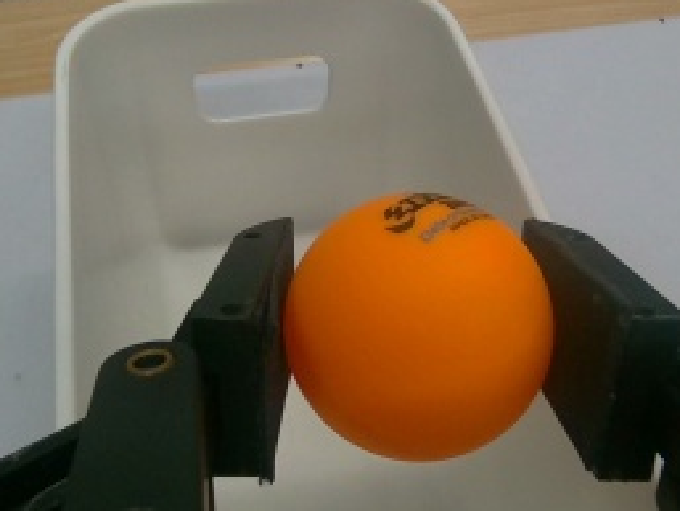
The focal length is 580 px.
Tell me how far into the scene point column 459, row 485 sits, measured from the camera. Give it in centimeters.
around 17.9 centimeters
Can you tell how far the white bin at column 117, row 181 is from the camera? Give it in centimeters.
around 16.9 centimeters
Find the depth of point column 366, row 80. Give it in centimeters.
around 18.0 centimeters
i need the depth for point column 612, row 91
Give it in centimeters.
around 28.2 centimeters
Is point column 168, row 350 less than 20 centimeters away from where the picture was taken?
yes
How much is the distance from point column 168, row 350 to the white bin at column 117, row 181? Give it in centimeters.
around 11.0 centimeters
